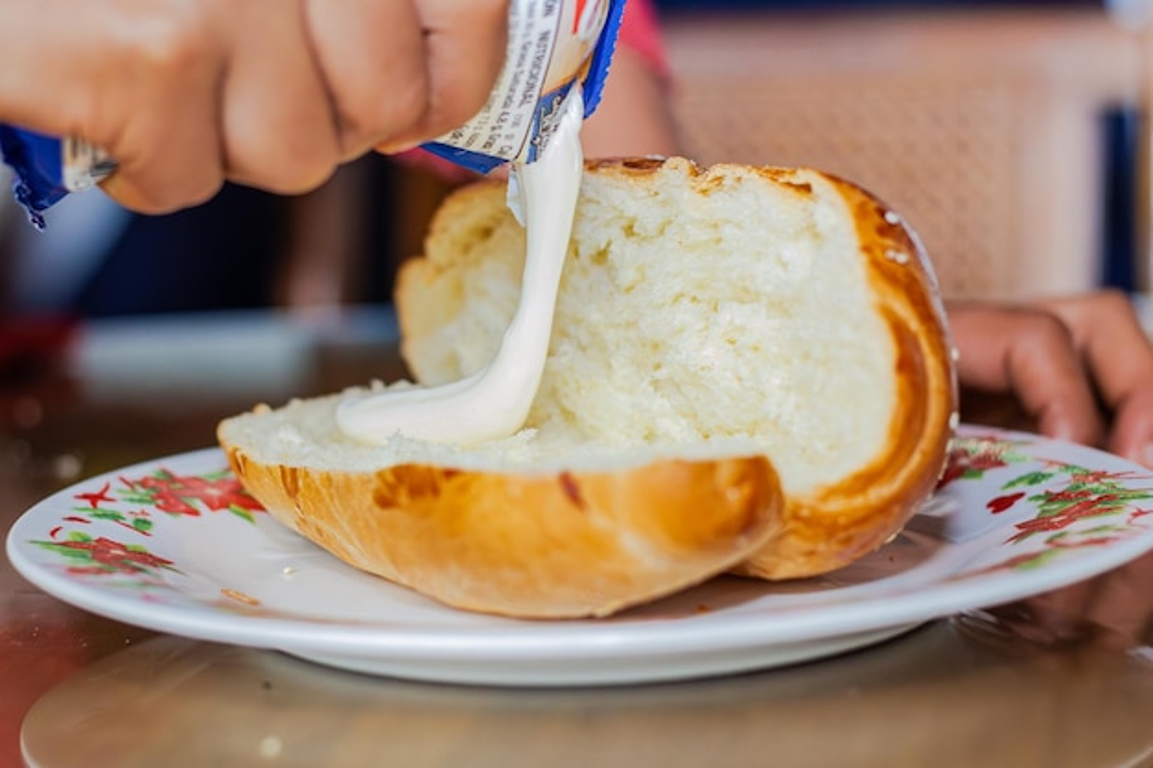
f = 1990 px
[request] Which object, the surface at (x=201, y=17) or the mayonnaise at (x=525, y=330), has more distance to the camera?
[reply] Farther: the mayonnaise at (x=525, y=330)
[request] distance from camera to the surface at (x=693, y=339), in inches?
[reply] It's 15.1 in away.
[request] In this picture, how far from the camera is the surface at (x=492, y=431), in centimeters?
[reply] The depth is 37.1 cm.
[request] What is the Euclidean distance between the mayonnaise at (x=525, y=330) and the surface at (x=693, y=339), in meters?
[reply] Estimated: 0.035 m.
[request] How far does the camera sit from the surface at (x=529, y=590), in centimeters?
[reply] 32.1 cm from the camera.
